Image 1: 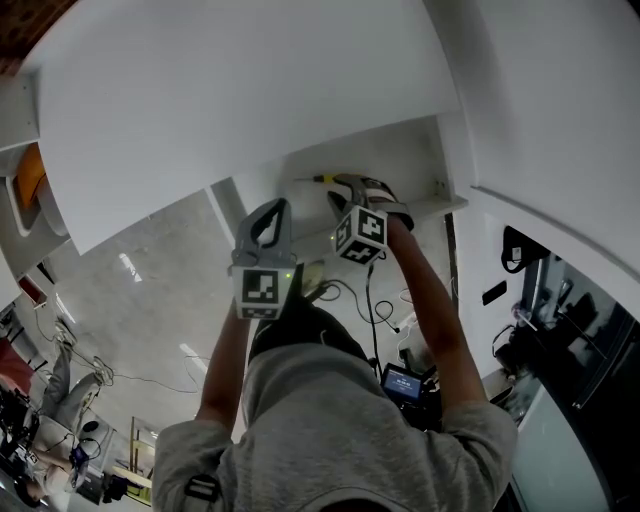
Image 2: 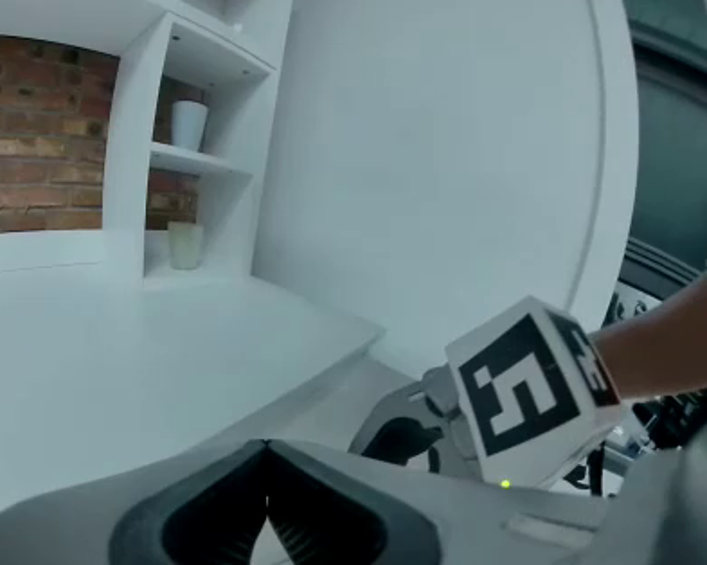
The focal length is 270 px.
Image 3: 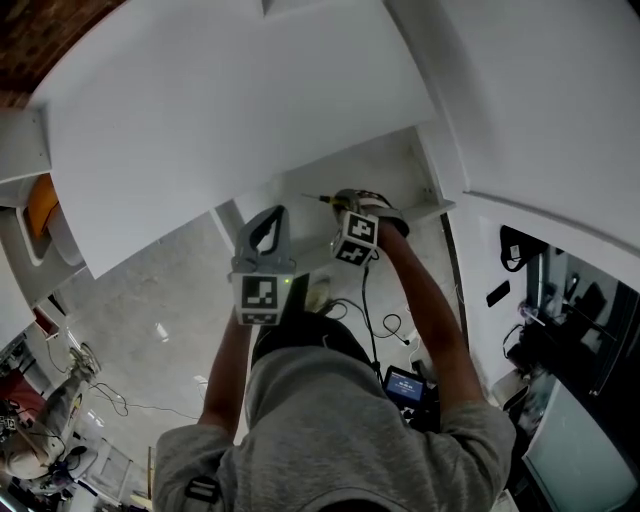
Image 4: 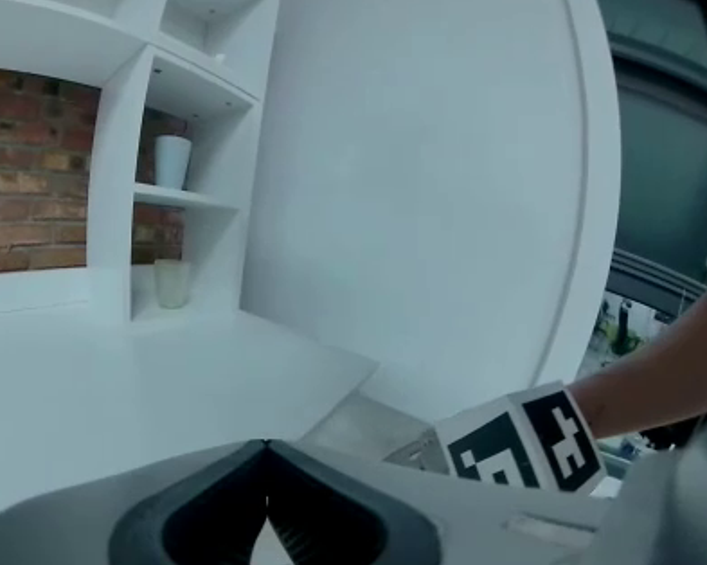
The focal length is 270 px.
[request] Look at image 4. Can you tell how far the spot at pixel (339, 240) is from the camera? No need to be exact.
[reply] The distance between the lens and the spot at pixel (339, 240) is 883 millimeters.
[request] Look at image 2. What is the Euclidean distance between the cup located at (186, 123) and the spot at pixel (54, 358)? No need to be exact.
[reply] Going straight from the cup located at (186, 123) to the spot at pixel (54, 358) covers 538 millimeters.
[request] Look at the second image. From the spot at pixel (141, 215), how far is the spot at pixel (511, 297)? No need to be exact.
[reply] Taking depth into account, the spot at pixel (141, 215) and the spot at pixel (511, 297) are 867 millimeters apart.
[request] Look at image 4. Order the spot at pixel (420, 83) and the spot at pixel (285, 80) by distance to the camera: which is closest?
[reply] Of the two, the spot at pixel (420, 83) and the spot at pixel (285, 80), the one nearest the camera is the spot at pixel (420, 83).
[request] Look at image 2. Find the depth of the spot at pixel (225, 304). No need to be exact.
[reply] The spot at pixel (225, 304) sits 417 millimeters from the camera.
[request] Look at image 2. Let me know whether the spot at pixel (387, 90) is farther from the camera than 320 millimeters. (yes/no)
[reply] Yes
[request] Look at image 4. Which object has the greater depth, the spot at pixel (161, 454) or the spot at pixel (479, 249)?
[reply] Between the spot at pixel (161, 454) and the spot at pixel (479, 249), the more distant from the lens is the spot at pixel (479, 249).
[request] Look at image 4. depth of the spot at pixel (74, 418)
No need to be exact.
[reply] The spot at pixel (74, 418) sits 150 millimeters from the camera.
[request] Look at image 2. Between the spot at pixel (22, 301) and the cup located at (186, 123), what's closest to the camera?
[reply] Checking the spot at pixel (22, 301) against the cup located at (186, 123), the one with less depth is the spot at pixel (22, 301).
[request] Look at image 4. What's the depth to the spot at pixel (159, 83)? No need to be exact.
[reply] Seen from the camera, the spot at pixel (159, 83) lies at a depth of 403 millimeters.
